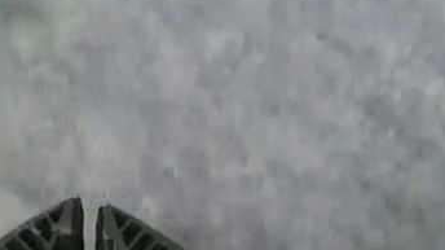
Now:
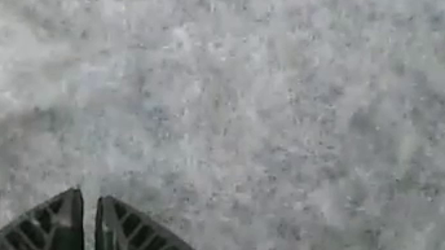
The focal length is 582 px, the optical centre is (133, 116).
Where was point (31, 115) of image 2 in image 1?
out of view
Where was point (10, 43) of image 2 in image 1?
[6, 207]
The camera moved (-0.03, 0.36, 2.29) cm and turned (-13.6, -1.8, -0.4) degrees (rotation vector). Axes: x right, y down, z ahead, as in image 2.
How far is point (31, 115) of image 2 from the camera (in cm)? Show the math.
Same point in image 1: out of view, so can't triangulate
Depth by eye ≈ 13.9 cm
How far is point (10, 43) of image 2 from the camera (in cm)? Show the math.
Same point in image 1: (6, 207)
Lens distortion: small
With the camera's turn undone = (6, 207) rotated by (13.6, 1.8, 0.4) degrees = (26, 67)
Parallax in y = 67 - 43 = 24 px
Pixels from centre = 67 - 116 = -49 px
Depth = (focal length * move down - pixels from centre * move ahead) / parallax = (582 * 0.36 - (-49) * 2.29) / 24 = (209.52 - (-112.21)) / 24 = 321.73 / 24 = 13.4 cm
